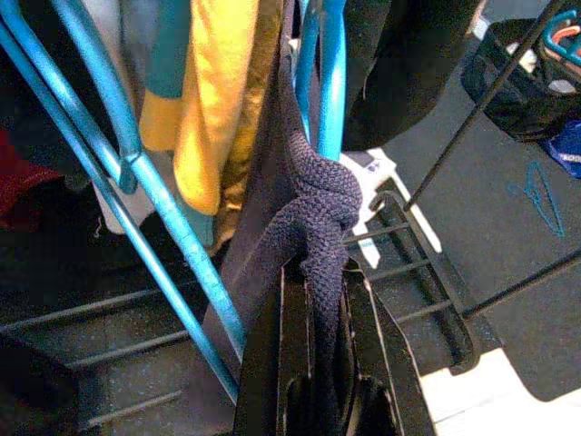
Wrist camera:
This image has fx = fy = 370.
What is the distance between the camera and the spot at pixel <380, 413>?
about 6.4 cm
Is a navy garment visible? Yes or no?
yes
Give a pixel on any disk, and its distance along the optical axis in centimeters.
This photo doesn't show any disk.
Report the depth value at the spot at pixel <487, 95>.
about 66.1 cm
